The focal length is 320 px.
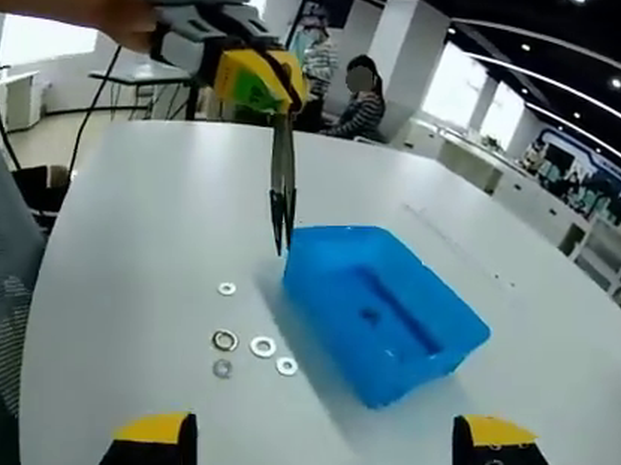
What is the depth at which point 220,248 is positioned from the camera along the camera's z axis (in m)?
0.317

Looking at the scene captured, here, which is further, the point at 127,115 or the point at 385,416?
the point at 127,115

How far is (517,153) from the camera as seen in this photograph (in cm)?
544.5

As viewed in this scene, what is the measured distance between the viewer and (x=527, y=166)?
4.417 metres

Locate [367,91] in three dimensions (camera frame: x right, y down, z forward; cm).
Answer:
(41.3, -108.5, 222.3)

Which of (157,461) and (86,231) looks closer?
(157,461)

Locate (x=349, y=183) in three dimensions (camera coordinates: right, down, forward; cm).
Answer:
(7.5, -9.8, 61.6)

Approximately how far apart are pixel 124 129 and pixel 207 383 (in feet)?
2.145

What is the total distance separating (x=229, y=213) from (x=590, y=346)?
0.604m

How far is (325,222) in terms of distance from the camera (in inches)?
17.16

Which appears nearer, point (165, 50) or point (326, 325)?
point (165, 50)

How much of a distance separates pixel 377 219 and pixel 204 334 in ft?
1.149

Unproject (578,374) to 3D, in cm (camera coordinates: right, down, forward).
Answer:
(36.2, 17.7, 27.8)

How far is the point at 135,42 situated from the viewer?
197 mm

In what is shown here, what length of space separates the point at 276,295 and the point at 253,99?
17.7 cm

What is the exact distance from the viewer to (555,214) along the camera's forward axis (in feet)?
6.490

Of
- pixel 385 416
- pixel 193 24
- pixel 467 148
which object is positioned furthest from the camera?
pixel 467 148

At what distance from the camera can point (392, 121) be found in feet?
7.600

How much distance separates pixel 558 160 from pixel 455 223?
17.083ft

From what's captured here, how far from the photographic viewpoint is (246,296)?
0.267m

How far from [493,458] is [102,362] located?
22.4 centimetres

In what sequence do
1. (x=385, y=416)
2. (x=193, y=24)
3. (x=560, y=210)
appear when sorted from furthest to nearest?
(x=560, y=210) > (x=385, y=416) > (x=193, y=24)

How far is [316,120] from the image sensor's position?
8.412ft
